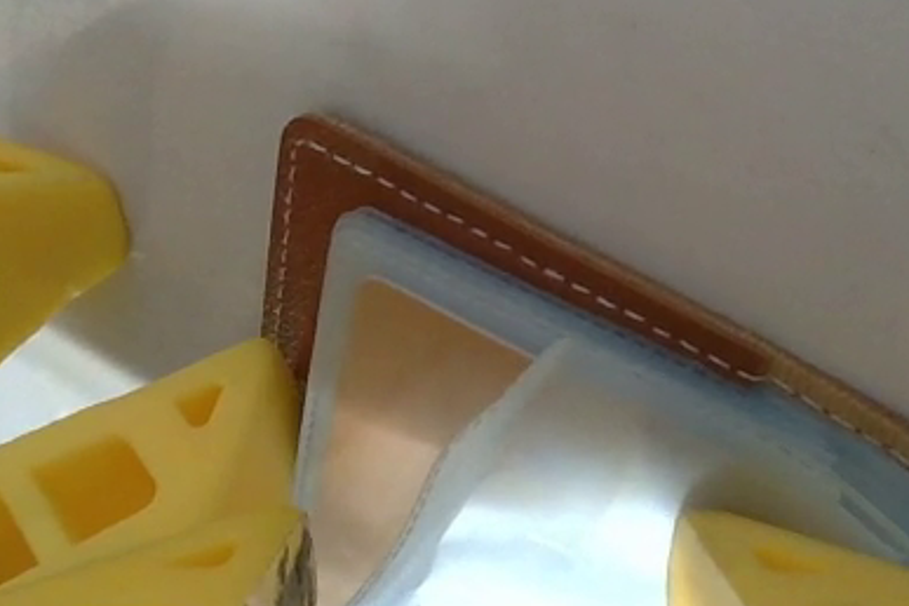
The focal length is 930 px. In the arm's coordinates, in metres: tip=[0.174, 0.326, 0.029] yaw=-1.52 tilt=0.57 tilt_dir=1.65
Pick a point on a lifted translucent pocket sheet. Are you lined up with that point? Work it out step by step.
Lifted translucent pocket sheet: pixel (555, 524)
Where the gripper would land: (542, 490)
Gap right in the image ≈ 0.002 m
Gap up in the image ≈ -0.004 m
Image right, in the arm's axes = (cos(yaw), sin(yaw)) = (cos(-1.52), sin(-1.52)) = (0.051, -0.999)
Image up, in the arm's axes = (-sin(yaw), cos(yaw)) = (0.999, 0.051)
Move = gap right * image right + gap up * image up = 0.002 * (0.051, -0.999) + (-0.004) * (0.999, 0.051) = (-0.004, -0.002) m
Target = tip + move = (0.174, 0.326) + (-0.004, -0.002) = (0.170, 0.324) m
Length of the move = sqrt((-0.004)^2 + (-0.002)^2) = 0.004 m
Lined up (within 0.02 m)? 0.004 < 0.02, so yes
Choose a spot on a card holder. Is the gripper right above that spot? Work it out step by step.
Card holder: pixel (510, 243)
Where the gripper would land: (542, 490)
Gap right in the image ≈ -0.007 m
Gap up in the image ≈ 0.028 m
Image right, in the arm's axes = (cos(yaw), sin(yaw)) = (cos(-1.52), sin(-1.52)) = (0.051, -0.999)
Image up, in the arm's axes = (-sin(yaw), cos(yaw)) = (0.999, 0.051)
Move = gap right * image right + gap up * image up = -0.007 * (0.051, -0.999) + 0.028 * (0.999, 0.051) = (0.028, 0.008) m
Target = tip + move = (0.174, 0.326) + (0.028, 0.008) = (0.202, 0.334) m
Length of the move = sqrt(0.028^2 + 0.008^2) = 0.029 m
Lined up (within 0.02 m)? 0.029 >= 0.02, so no
